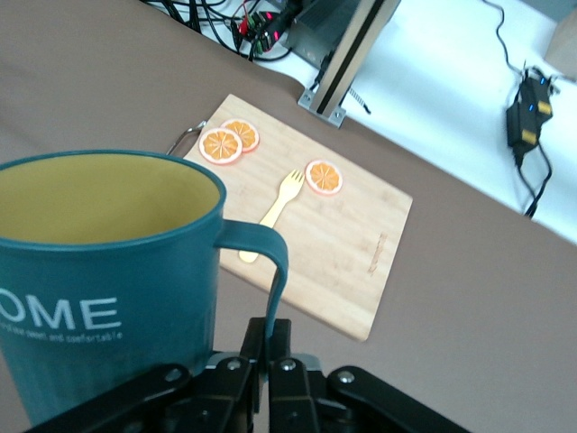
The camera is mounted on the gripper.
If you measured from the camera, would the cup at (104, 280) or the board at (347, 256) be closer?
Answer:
The cup is the nearer one.
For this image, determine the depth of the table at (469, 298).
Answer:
It's roughly 21 inches from the lens.
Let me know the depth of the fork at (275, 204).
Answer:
Depth: 19 inches.
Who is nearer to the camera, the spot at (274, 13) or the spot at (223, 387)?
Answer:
The spot at (223, 387) is closer.
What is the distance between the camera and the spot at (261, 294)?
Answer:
The camera is 18 inches from the spot at (261, 294).
